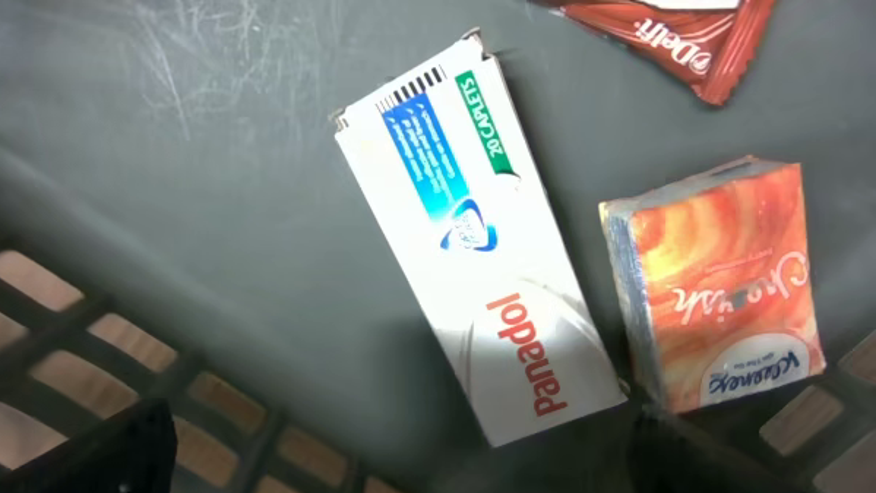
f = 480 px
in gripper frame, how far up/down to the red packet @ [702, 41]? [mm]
70 millimeters up
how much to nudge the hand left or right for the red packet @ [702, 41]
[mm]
82 millimeters right
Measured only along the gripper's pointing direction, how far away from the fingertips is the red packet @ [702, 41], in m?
Roughly 0.075 meters
